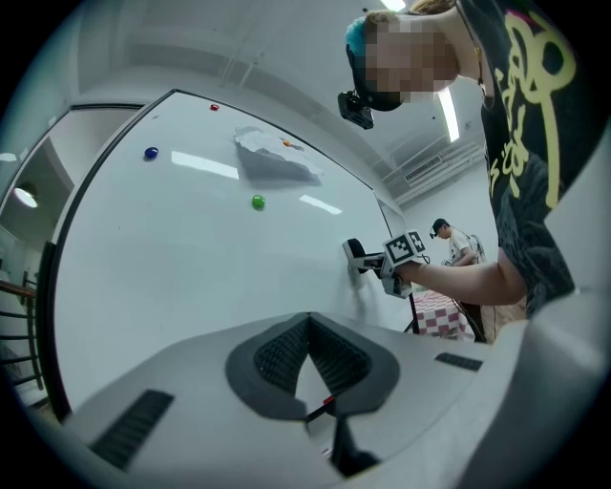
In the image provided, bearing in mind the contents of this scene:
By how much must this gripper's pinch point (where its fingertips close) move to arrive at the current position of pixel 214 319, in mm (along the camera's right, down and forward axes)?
(-145, 55, 65)

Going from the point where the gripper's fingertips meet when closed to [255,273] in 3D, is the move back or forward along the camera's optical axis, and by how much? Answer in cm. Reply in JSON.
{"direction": "forward", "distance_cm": 13.4}

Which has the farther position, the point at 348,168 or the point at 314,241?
the point at 348,168

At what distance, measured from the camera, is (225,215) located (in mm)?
245

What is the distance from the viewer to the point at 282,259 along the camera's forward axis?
0.953ft

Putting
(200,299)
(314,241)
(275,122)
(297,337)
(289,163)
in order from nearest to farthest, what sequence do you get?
(297,337) < (200,299) < (314,241) < (289,163) < (275,122)

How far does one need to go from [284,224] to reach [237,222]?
0.107m

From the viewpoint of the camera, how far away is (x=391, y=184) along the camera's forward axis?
11.325ft

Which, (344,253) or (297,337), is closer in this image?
(297,337)

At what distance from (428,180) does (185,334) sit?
4345 millimetres

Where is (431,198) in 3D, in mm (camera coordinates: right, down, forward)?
(3173, -1222, 2974)

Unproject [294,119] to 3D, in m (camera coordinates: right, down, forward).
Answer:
(-0.204, -1.852, 1.727)

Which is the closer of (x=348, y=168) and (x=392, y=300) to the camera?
(x=392, y=300)

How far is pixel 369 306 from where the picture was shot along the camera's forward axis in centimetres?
42.6

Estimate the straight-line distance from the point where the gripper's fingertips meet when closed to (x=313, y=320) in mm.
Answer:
14

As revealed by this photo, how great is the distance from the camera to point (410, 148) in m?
2.515

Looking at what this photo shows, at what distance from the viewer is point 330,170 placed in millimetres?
628

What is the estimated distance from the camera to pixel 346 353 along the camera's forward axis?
67 millimetres

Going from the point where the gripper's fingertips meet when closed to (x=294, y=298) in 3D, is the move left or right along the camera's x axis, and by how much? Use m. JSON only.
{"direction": "left", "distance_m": 0.035}

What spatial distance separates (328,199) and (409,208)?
405.8 cm

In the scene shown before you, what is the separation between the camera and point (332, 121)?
2083 mm

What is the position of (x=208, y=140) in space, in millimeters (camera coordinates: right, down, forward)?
(-246, -258, 267)

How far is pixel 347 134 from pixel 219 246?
10.222 ft

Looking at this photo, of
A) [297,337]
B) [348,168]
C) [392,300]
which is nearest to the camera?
[297,337]

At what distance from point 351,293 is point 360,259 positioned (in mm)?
102

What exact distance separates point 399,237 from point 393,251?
3.8 cm

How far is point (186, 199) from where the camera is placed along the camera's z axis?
20.4cm
